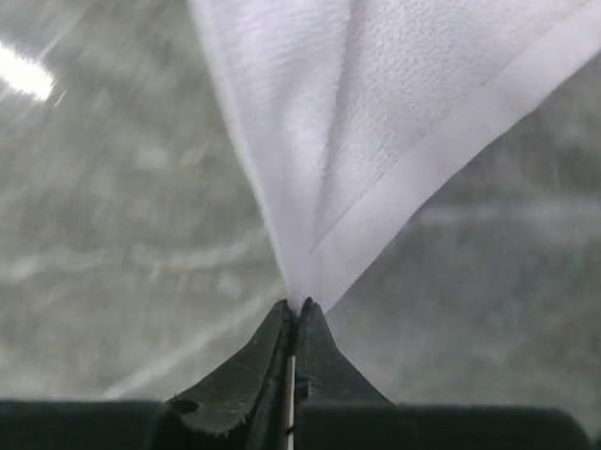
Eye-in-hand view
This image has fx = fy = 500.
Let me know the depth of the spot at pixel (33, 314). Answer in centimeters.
16.9 centimeters.

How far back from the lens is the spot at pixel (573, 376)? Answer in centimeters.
21.1 centimeters.

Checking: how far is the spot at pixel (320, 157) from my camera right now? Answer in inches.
6.0 inches.

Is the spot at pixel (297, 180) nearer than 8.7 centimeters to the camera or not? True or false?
False.

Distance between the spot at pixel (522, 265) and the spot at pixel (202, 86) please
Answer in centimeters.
12.6 centimeters.

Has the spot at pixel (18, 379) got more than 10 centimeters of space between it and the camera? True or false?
True.

